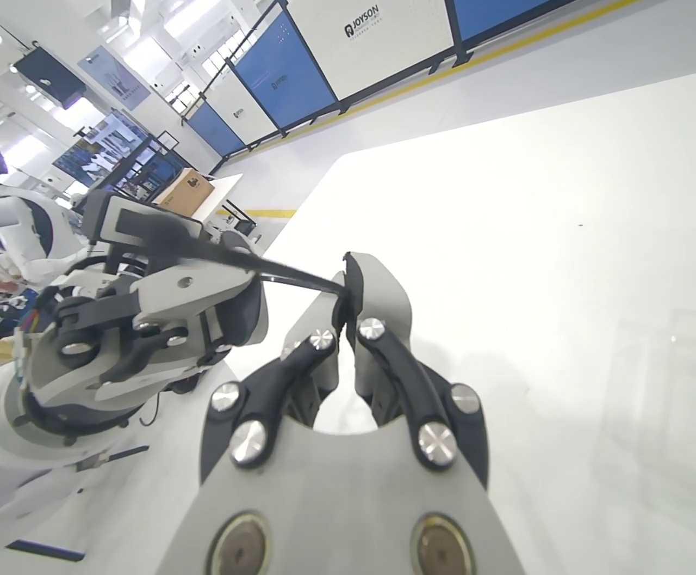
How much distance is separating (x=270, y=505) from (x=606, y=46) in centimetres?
237.0

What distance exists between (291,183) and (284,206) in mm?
399

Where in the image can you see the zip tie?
[294, 280]

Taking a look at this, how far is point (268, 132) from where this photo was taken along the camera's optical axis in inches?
161.98

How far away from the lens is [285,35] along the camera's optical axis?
269.1 cm

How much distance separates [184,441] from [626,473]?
194.2cm

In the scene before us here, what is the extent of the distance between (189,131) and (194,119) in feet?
0.759

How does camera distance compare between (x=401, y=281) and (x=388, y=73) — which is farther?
(x=388, y=73)

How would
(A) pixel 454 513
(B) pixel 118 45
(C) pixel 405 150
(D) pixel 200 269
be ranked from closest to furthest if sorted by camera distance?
1. (A) pixel 454 513
2. (D) pixel 200 269
3. (C) pixel 405 150
4. (B) pixel 118 45

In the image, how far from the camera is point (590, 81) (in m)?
1.334

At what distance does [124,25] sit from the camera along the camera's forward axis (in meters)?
3.726

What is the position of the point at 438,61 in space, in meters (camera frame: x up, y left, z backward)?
(1.992, -0.697, -2.325)

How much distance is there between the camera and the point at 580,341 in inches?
8.13

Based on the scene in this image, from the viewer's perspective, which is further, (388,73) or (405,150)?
(388,73)

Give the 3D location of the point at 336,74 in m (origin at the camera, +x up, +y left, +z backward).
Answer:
(2.260, 0.338, -2.804)

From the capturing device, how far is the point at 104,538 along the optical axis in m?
1.336

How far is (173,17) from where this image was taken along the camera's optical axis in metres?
3.989

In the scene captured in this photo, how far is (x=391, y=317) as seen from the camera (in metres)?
0.094
